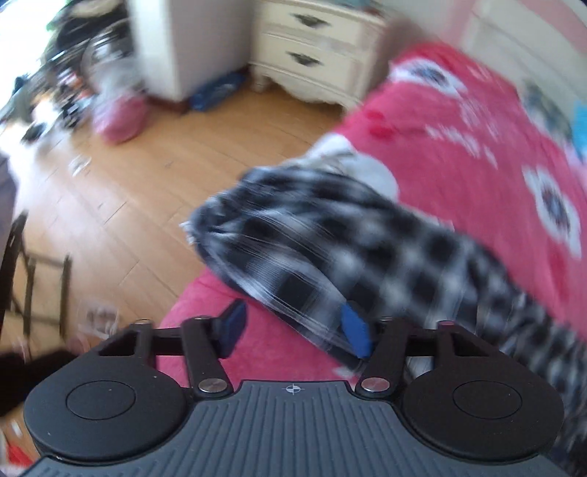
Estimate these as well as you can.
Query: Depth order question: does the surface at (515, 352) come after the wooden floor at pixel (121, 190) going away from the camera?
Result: No.
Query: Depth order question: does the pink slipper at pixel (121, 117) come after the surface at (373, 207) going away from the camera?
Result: Yes.
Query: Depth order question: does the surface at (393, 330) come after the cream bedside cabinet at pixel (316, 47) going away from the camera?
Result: No.
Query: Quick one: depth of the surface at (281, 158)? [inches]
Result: About 39 in.
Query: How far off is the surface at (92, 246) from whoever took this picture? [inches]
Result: About 29 in.
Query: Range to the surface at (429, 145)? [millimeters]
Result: About 411 mm.
